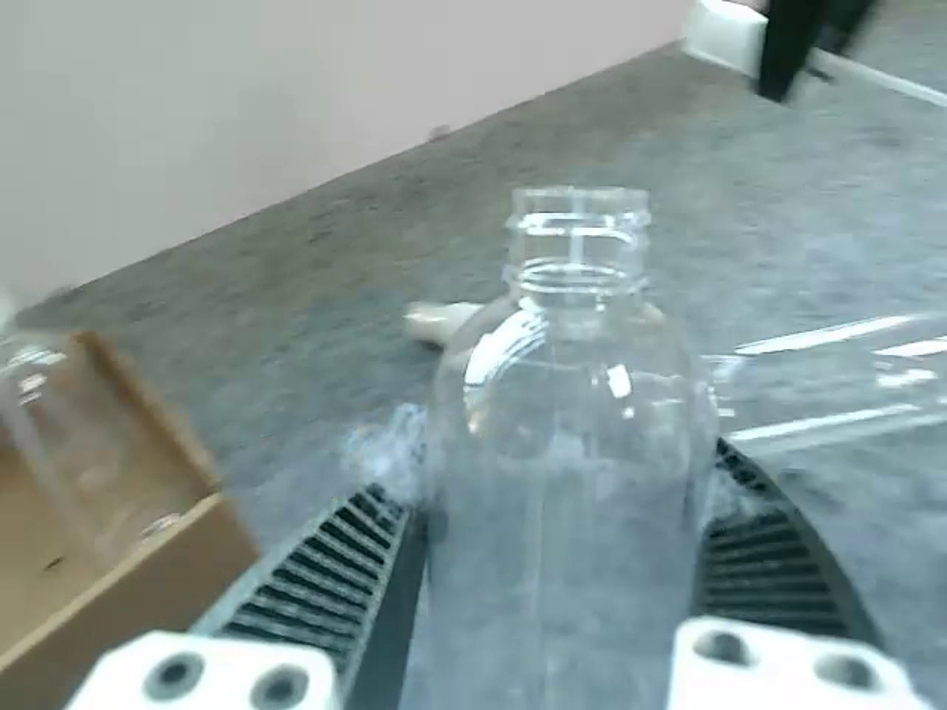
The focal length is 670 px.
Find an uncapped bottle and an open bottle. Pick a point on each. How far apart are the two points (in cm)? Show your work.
Uncapped bottle: pixel (563, 443), depth: about 10.1 cm
Open bottle: pixel (570, 383), depth: about 10.2 cm
Offset across the image: about 0.9 cm
Depth offset = 10.2 - 10.1 = 0.1 cm
Total distance = sqrt(offset across the image^2 + depth offset^2) = sqrt(0.9^2 + 0.1^2) = 0.9 cm
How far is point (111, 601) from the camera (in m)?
0.201
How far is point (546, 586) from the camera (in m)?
0.106
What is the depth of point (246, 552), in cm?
23.4
